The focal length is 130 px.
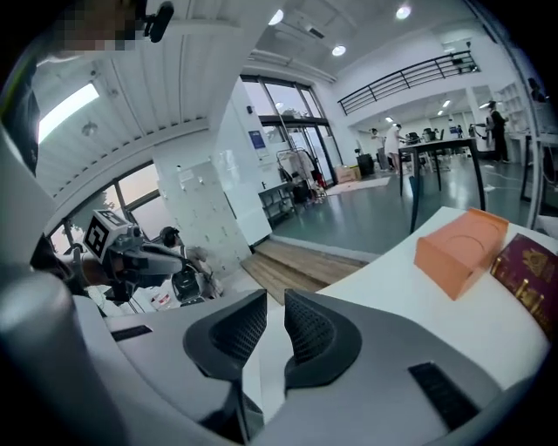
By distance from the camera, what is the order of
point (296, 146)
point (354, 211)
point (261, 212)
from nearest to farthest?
point (354, 211)
point (261, 212)
point (296, 146)

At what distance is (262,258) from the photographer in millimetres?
1948

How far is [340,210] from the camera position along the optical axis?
2048mm

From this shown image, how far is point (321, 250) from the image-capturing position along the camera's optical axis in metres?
1.403

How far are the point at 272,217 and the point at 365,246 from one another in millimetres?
1863

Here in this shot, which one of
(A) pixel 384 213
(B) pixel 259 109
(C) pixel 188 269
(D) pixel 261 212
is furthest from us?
(B) pixel 259 109

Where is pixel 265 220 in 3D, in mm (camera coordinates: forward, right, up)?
(2254, -209, 35)

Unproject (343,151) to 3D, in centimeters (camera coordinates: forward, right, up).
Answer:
(429.6, 248.6, 269.5)

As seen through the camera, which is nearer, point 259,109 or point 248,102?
point 248,102

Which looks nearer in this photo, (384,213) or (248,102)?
(384,213)

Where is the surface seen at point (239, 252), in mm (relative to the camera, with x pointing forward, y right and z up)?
(2076, -623, -478)

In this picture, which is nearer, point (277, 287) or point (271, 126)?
point (277, 287)

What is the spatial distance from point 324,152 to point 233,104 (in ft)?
10.210

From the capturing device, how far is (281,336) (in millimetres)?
234

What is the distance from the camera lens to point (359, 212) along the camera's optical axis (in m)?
1.710

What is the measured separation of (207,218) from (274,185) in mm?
1547

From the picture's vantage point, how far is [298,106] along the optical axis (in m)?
3.424

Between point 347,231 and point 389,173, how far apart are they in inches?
127.05

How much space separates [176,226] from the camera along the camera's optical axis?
1619mm

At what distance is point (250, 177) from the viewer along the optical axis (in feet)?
8.145

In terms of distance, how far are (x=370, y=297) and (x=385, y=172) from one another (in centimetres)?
482.2

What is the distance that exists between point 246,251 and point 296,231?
89.4 centimetres

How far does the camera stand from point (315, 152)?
12.357ft
